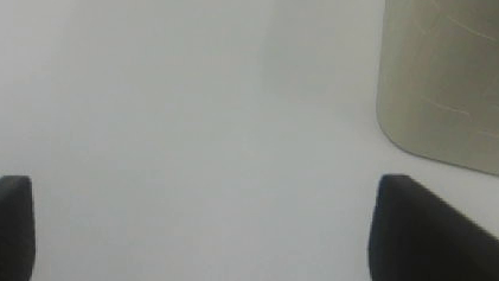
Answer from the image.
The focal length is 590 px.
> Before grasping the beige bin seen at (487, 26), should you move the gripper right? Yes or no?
Yes.
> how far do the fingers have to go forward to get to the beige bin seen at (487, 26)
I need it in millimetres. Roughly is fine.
192 mm.
